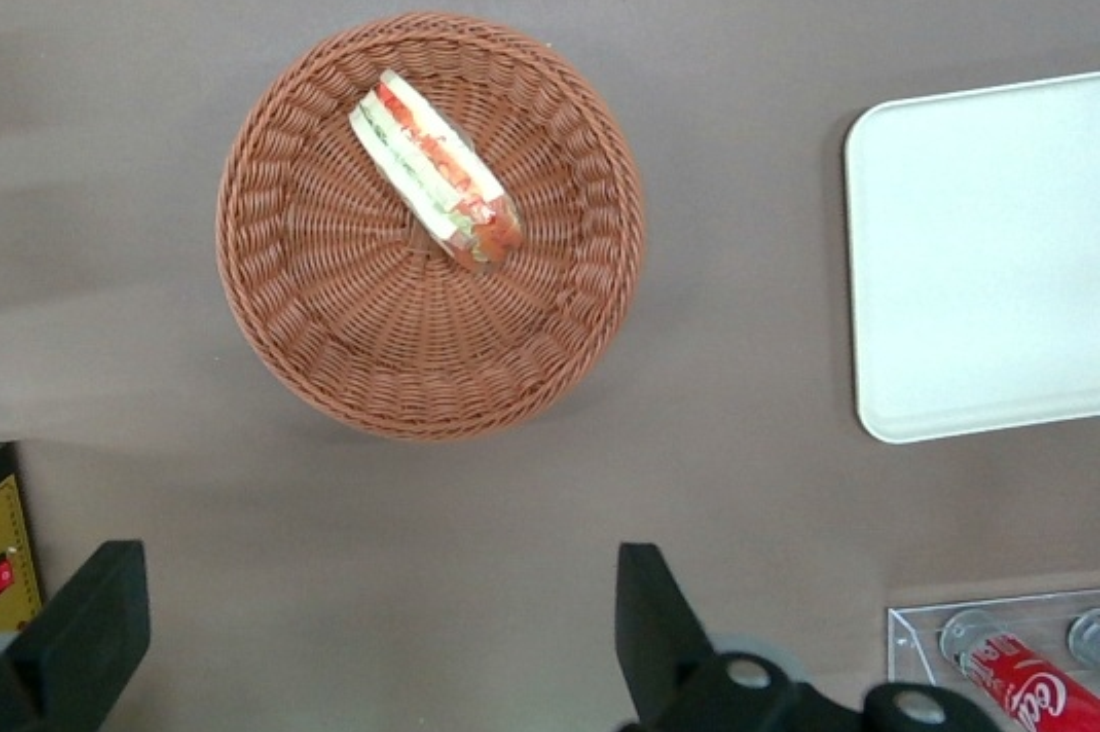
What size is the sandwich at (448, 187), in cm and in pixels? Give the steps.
Actual span ≈ 14.9 cm
Endpoints: (373, 90), (503, 258)
Span in the image = sqrt((503 - 373)^2 + (258 - 90)^2) = 212 px
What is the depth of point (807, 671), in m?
0.669
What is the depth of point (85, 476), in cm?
63.0
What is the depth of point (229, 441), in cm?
62.6
